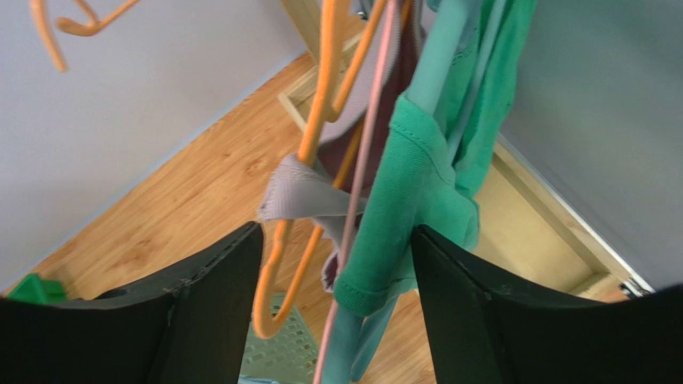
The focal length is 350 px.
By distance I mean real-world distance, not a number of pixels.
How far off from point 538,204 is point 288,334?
0.422m

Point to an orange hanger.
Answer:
[320,120]

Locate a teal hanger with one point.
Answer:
[437,48]

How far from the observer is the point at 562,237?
500 mm

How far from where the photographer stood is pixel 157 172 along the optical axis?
0.770 meters

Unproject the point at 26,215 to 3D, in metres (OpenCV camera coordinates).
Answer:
(-0.628, 0.051, 0.689)

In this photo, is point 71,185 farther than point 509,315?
Yes

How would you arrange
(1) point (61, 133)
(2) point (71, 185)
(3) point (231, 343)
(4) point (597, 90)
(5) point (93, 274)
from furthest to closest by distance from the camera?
(5) point (93, 274), (2) point (71, 185), (1) point (61, 133), (4) point (597, 90), (3) point (231, 343)

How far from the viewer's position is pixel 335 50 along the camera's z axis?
162 millimetres

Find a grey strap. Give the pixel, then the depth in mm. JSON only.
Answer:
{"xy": [309, 196], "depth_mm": 158}

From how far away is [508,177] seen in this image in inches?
21.18

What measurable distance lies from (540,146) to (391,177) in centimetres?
46.8

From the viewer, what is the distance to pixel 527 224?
1.708ft

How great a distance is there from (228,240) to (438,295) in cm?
7.2

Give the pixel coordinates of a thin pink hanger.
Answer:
[368, 135]

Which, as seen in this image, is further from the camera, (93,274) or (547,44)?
(93,274)

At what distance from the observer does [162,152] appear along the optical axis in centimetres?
75.7

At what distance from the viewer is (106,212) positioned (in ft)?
2.574

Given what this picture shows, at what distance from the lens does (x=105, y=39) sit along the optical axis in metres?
0.519

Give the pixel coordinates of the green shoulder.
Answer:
(400, 240)

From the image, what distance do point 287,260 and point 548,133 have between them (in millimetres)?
457

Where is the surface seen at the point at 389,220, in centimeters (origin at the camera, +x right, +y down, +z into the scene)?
(1.8, 1.0, 12.1)
